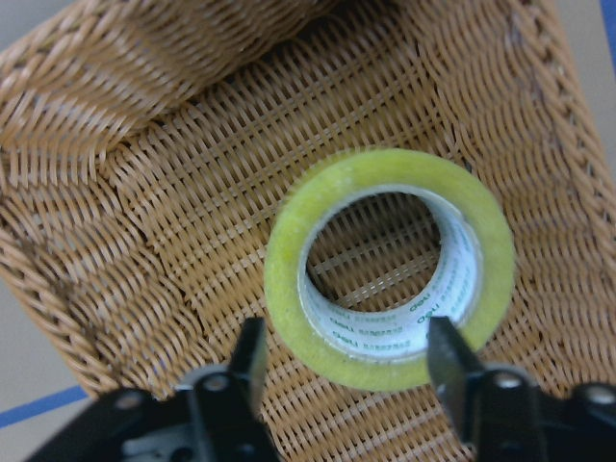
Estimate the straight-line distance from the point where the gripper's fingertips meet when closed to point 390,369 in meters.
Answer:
0.07

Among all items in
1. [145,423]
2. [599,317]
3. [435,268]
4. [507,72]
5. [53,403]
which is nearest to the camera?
[145,423]

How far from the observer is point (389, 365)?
8.47 inches

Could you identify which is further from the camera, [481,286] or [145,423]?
[481,286]

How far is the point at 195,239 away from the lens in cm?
25.2

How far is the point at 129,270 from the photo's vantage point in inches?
9.29

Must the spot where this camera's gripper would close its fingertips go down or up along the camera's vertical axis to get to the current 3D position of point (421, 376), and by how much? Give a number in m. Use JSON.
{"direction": "down", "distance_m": 0.033}

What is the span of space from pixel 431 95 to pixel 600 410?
18.2cm

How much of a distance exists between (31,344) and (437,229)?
9.89 inches

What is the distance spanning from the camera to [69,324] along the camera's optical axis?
19.8 centimetres

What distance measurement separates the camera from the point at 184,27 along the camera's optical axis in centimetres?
18.6

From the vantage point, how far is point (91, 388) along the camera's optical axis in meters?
0.21

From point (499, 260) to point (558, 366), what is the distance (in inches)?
3.82

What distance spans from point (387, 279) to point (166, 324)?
126mm

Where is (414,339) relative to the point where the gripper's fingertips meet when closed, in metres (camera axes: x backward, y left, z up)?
(-0.071, -0.039, -0.018)

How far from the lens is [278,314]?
0.21m

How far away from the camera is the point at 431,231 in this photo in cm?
25.6

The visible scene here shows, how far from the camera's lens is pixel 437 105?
0.24 metres

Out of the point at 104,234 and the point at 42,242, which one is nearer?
the point at 42,242

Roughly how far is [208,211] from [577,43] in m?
0.22

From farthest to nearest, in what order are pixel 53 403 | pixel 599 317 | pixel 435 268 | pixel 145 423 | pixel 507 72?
pixel 53 403
pixel 435 268
pixel 599 317
pixel 507 72
pixel 145 423

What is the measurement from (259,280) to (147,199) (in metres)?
0.08

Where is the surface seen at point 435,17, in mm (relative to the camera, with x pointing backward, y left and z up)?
(-216, -57, 102)

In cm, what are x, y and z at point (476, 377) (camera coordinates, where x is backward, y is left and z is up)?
(-11.3, -4.0, -3.7)

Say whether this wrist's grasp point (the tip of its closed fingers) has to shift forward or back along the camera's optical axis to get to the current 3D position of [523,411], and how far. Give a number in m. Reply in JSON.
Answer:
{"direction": "back", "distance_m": 0.064}

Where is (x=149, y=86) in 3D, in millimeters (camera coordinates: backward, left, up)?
(-211, 78, 67)

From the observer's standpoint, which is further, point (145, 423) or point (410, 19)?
point (410, 19)
